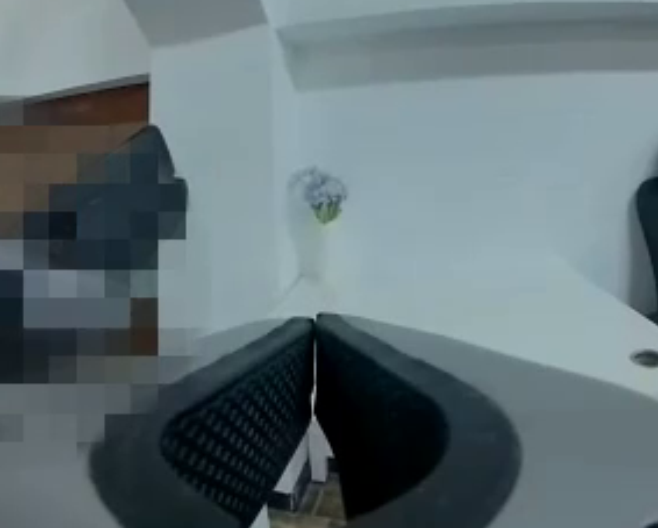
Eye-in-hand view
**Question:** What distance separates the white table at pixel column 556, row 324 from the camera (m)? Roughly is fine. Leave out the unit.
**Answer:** 0.68

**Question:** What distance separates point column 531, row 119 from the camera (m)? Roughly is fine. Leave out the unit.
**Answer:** 0.84

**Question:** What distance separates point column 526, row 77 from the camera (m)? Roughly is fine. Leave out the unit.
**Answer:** 0.81

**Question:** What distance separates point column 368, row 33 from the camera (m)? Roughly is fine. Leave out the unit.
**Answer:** 0.84

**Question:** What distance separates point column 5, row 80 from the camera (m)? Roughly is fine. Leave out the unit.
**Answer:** 1.09

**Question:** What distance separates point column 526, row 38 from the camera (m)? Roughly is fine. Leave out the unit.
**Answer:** 0.78

